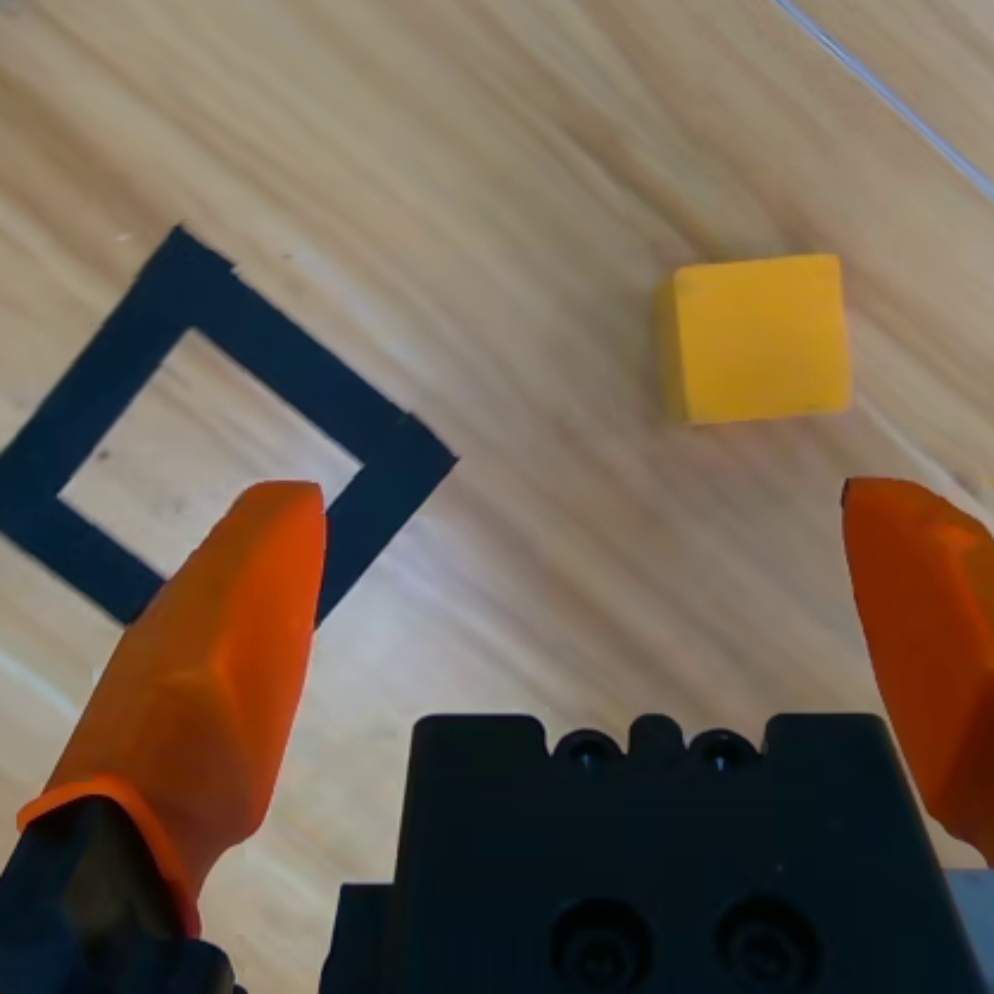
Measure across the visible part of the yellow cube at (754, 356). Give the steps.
Physical size ≈ 3.7 cm
Edges: (746, 262), (760, 416)
Apparent size = √((760 - 746)² + (416 - 262)²) = 155 px
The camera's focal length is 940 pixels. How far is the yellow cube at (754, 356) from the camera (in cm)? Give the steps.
Distance from the camera = focal length × physical size / apparent size = 940 × 3.7 / 155 = 22.4 cm
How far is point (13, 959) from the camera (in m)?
0.071
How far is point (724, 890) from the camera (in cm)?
6.7
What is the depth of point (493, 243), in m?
0.261
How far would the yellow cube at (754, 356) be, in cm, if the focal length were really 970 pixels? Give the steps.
Distance from the camera = focal length × physical size / apparent size = 970 × 3.7 / 155 = 23.2 cm
